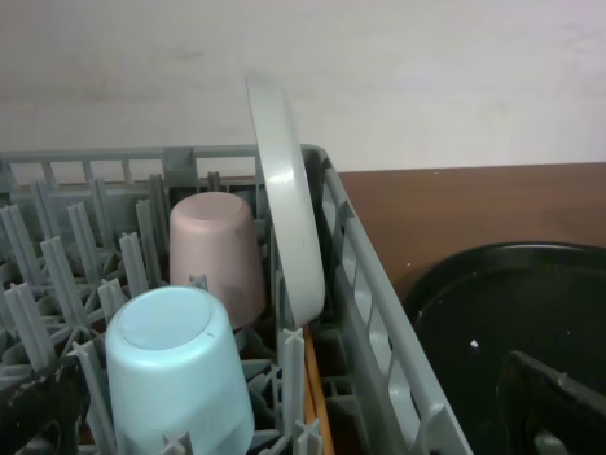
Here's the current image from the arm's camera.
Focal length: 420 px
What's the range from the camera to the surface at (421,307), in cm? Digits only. 36.6
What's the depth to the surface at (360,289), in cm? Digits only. 28.6
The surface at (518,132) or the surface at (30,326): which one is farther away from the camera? surface at (518,132)
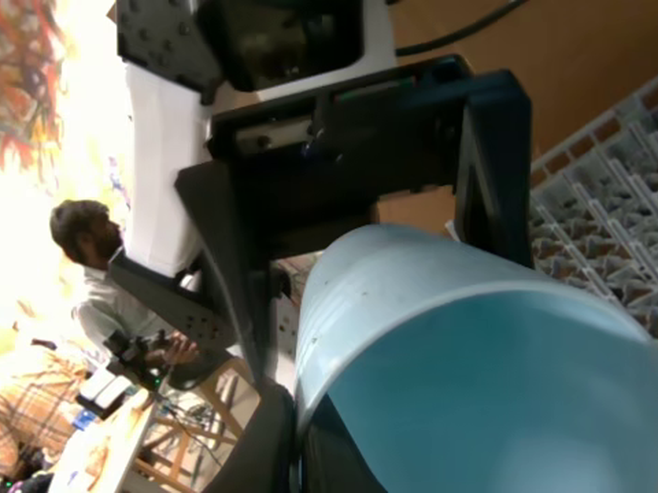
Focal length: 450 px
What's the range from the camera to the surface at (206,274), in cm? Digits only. 38.6
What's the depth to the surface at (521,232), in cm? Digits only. 13.8
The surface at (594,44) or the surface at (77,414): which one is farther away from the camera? surface at (77,414)
